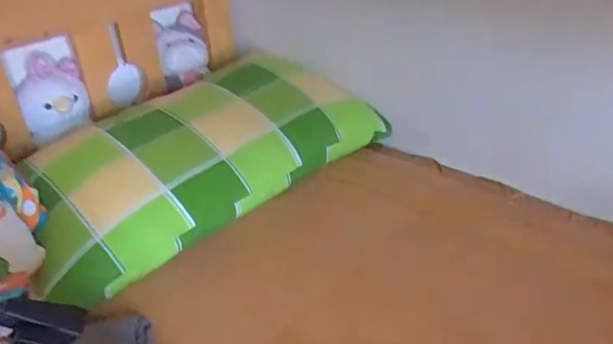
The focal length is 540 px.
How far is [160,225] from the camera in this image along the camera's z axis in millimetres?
798

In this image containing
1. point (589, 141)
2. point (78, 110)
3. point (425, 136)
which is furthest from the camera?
point (425, 136)

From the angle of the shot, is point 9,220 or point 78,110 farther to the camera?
point 78,110

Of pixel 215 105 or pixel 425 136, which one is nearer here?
pixel 215 105

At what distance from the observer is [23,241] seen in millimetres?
734

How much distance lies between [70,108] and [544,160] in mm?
928

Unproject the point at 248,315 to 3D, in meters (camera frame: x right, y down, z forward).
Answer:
(-0.081, 0.199, 0.744)

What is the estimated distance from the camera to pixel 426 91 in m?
1.025

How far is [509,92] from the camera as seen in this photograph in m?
0.912

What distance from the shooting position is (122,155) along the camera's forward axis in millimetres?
890

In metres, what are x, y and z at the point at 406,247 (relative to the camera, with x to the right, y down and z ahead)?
(0.156, 0.118, 0.837)

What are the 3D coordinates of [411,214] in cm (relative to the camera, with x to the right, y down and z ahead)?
(17.7, 7.2, 90.8)

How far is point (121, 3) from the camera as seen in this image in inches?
46.27

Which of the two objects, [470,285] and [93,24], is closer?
[470,285]

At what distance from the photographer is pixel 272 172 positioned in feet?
3.110

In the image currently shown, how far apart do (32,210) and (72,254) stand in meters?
0.088

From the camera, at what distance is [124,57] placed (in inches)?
44.91

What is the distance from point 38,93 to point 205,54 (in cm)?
35.8

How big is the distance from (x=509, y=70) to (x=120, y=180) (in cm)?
64.6

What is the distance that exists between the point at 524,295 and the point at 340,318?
0.267m

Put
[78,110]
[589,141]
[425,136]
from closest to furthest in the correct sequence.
[589,141] < [78,110] < [425,136]

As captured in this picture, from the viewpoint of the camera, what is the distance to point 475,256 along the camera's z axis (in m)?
0.811

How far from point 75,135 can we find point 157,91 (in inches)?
9.46
